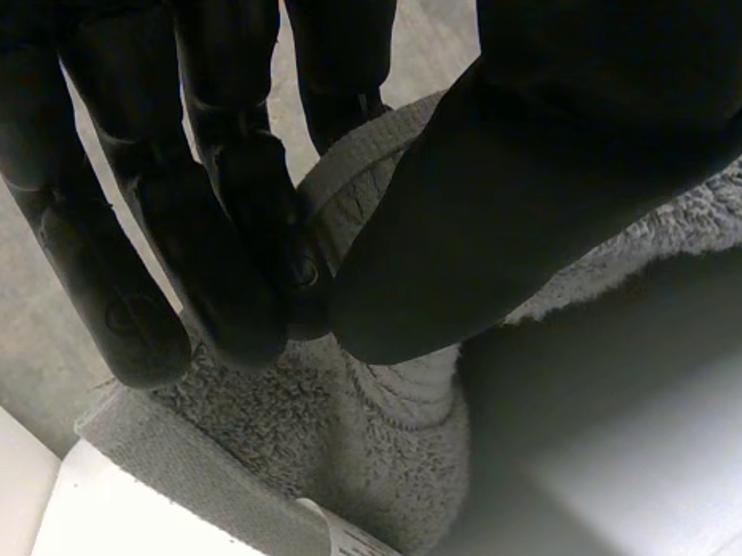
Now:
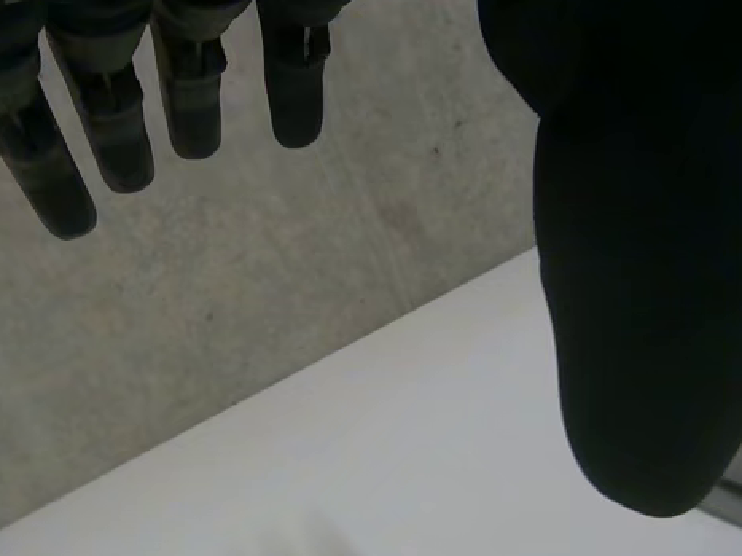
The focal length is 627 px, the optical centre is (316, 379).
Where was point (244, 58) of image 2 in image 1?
out of view
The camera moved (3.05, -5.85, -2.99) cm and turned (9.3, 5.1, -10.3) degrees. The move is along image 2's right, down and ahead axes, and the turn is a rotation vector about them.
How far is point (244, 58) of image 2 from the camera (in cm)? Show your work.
In image 1: out of view, so can't triangulate
Depth by eye ≈ 62.1 cm
